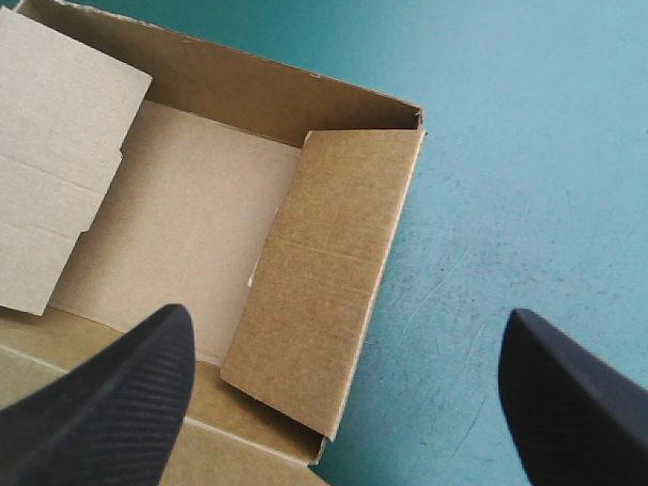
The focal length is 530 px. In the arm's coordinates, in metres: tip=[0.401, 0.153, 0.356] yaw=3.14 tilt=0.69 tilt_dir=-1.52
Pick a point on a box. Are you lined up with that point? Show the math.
Box: pixel (219, 181)
Where the gripper would land if lowered vertically: (354, 366)
Error right in the image ≈ -0.111 m
Error up in the image ≈ 0.145 m
Image right, in the arm's axes = (cos(yaw), sin(yaw)) = (cos(3.14), sin(3.14)) = (-1.000, 0.002)
Image up, in the arm's axes = (-sin(yaw), cos(yaw)) = (-0.002, -1.000)
Move = error right × image right + error up × image up = -0.111 × (-1.000, 0.002) + 0.145 × (-0.002, -1.000) = (0.111, -0.145) m
New position = tip + move = (0.401, 0.153) + (0.111, -0.145) = (0.512, 0.008) m
Distance to move = √(0.111² + (-0.145)²) = 0.183 m
Lined up (within 0.02 m)? 0.183 ≥ 0.02, so no
